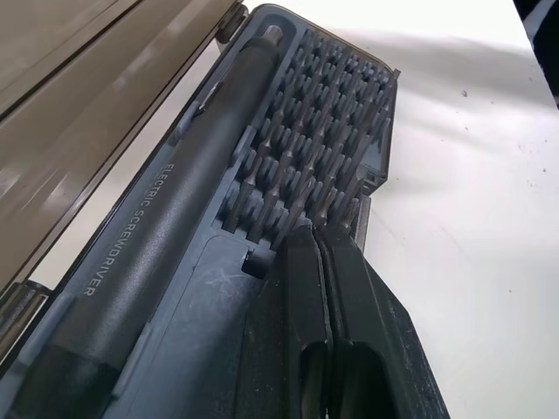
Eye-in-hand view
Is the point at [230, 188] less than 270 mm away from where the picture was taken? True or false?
True.
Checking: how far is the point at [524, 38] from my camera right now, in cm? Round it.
29 cm.
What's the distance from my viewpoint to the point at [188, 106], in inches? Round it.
5 in.
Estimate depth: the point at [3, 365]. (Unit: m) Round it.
0.07 m.
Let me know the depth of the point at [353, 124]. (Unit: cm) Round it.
14 cm.
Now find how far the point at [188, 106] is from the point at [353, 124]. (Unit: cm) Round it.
7 cm.
